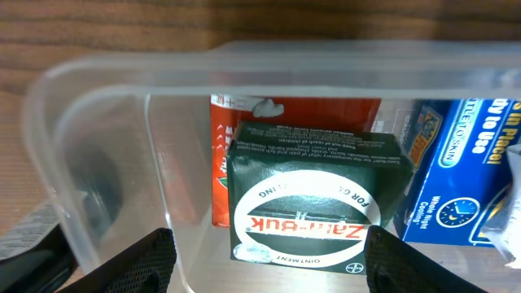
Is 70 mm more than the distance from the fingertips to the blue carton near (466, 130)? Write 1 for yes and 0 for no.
0
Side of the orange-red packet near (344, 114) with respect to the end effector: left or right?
right
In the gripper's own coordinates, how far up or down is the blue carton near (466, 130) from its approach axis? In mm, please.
29 mm up
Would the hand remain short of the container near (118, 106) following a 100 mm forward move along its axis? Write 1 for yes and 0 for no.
0
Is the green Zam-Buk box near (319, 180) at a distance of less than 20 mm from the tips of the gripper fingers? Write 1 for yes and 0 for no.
0
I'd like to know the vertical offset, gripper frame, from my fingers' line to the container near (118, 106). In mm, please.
25 mm up
